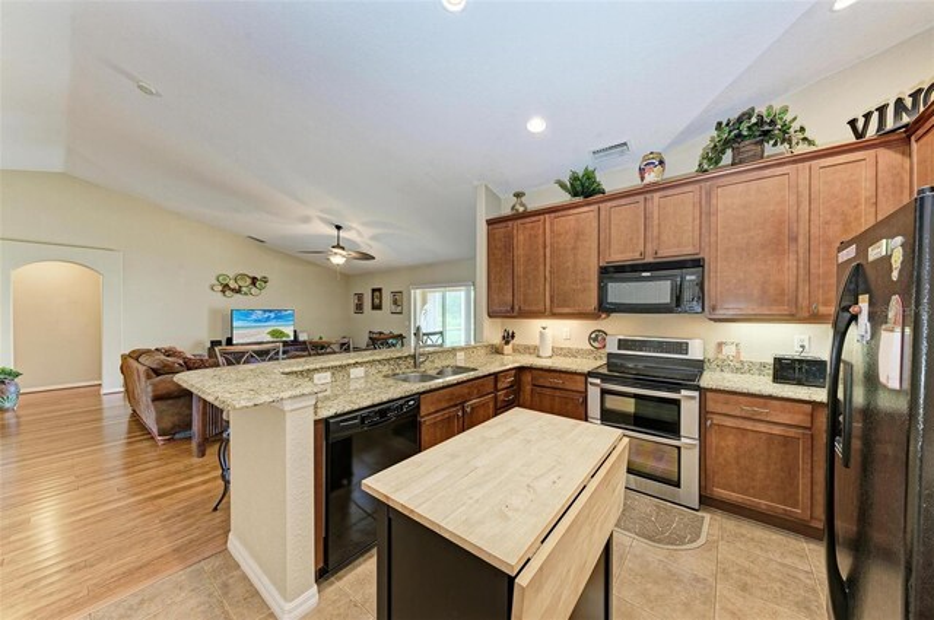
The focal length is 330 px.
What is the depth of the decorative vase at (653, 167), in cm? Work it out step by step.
Opposite edges: (651, 151), (651, 182)
True span: about 27.0 cm
Span in pixels = 182 - 151 = 31 px
Depth = focal length * true span / span in pixels = 330 * 27.0 / 31 = 287.4 cm
